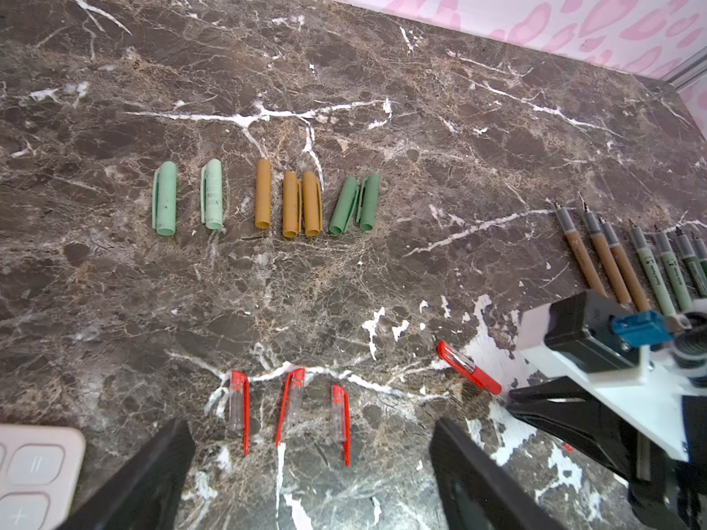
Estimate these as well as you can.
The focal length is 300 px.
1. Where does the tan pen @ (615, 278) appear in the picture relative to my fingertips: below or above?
Above.
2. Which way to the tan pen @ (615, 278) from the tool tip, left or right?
Right.
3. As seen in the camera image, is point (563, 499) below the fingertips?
Yes.
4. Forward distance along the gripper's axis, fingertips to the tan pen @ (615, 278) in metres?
0.244 m.
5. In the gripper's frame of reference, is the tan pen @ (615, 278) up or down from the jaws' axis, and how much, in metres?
0.086 m down.
